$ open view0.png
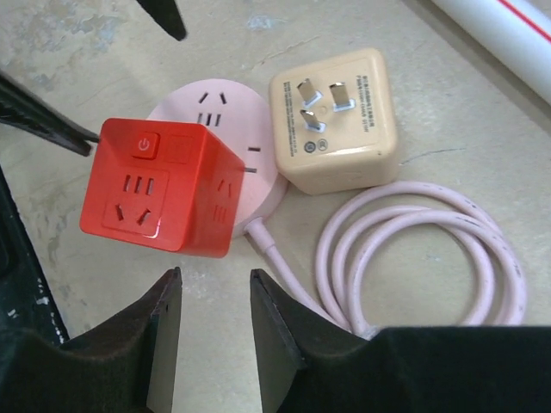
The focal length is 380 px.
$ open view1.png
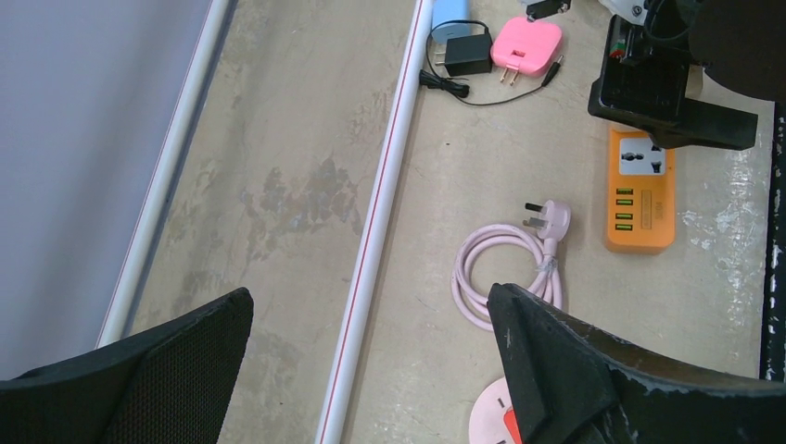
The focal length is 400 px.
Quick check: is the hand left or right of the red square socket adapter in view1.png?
left
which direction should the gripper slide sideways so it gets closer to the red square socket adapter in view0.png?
left
